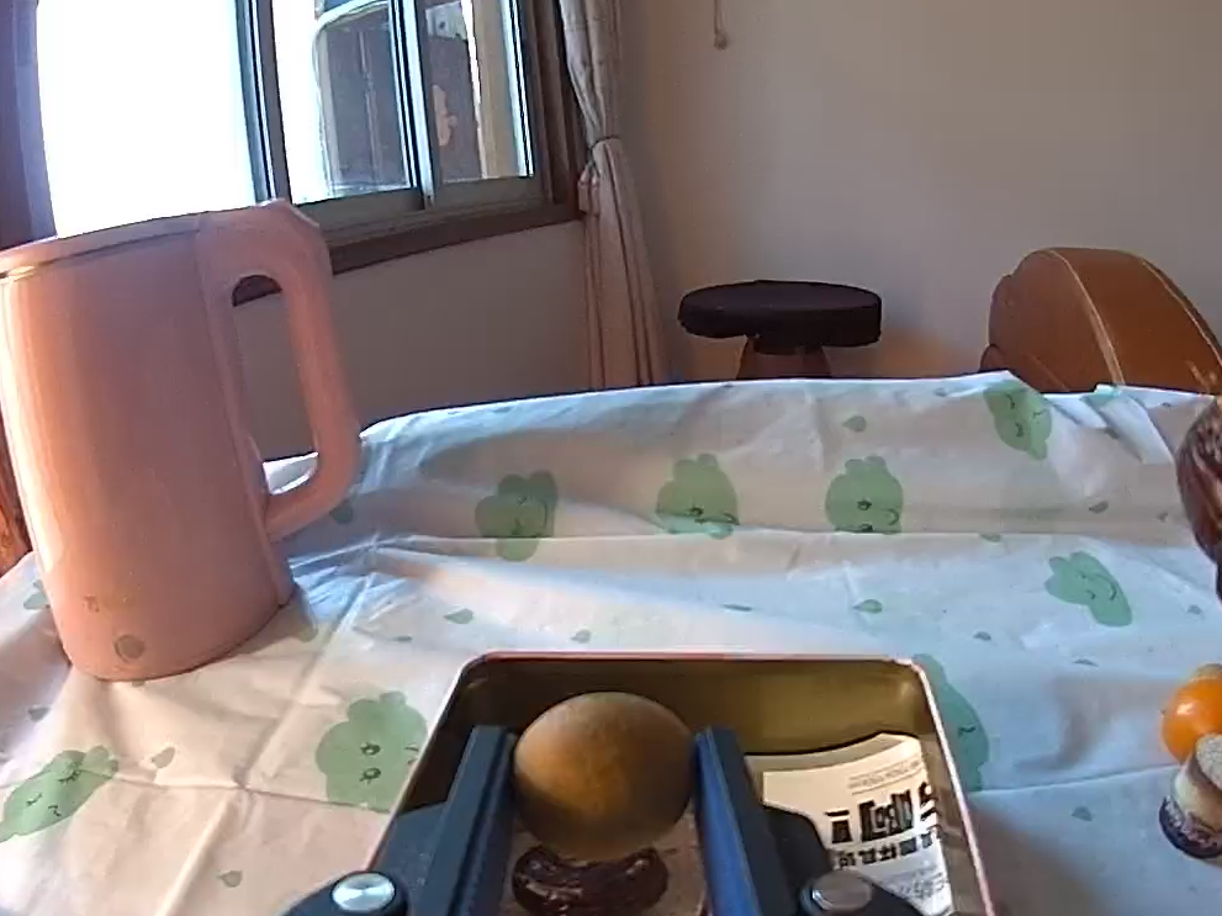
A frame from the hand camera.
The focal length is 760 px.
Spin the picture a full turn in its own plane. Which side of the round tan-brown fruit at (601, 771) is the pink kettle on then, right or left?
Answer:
left
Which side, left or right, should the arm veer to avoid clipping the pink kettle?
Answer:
right
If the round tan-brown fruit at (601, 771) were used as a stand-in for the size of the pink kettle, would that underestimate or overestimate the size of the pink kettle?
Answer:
underestimate
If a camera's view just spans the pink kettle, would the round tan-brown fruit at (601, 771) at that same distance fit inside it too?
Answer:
yes
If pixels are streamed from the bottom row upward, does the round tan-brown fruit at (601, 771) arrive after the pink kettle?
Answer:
no
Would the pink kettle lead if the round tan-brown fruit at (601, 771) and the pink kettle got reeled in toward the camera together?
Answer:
no
